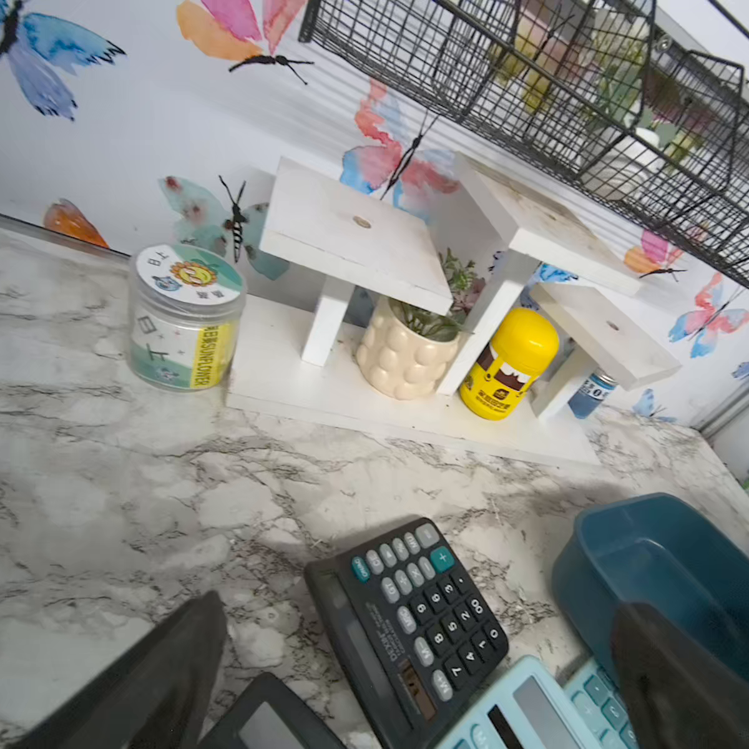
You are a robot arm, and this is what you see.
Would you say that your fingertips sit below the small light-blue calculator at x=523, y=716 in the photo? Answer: no
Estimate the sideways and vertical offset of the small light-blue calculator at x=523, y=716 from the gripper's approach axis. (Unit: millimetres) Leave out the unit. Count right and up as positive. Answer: [76, -239]
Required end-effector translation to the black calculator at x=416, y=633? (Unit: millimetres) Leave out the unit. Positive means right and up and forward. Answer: [1, -193, 127]
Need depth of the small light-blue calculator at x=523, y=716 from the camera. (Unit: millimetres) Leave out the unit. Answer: 293
